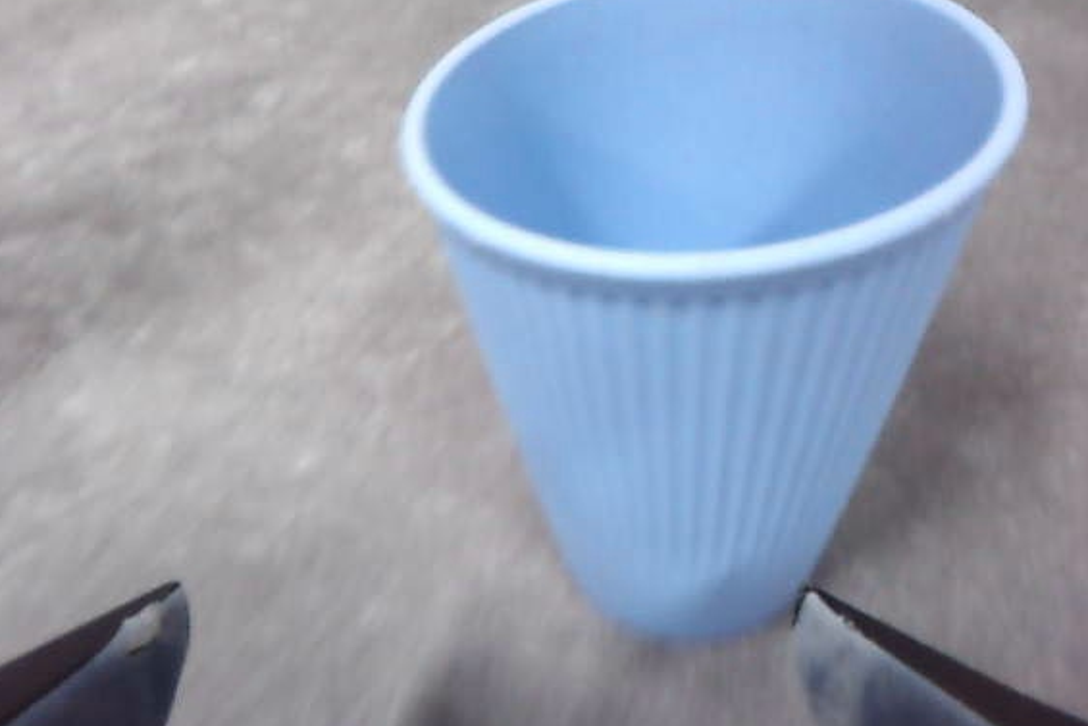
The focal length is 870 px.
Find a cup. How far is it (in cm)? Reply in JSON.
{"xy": [711, 307], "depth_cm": 10.2}
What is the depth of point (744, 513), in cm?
14.1
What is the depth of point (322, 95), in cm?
38.0
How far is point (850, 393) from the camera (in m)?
0.122
